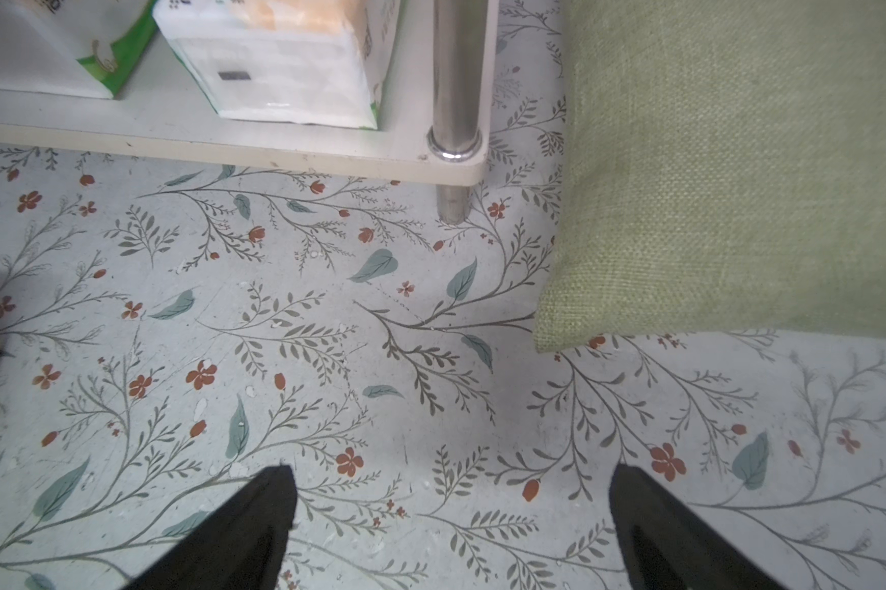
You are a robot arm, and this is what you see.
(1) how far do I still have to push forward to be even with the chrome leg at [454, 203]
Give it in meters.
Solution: 0.170 meters
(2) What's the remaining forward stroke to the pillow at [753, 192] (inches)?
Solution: 2.9 inches
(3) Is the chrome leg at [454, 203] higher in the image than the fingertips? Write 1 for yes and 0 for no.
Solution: 1
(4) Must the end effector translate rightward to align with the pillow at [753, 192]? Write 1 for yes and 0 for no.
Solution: 1
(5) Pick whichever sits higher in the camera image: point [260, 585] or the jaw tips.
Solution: the jaw tips
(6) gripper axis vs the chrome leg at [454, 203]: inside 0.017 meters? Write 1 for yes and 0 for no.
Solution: 0
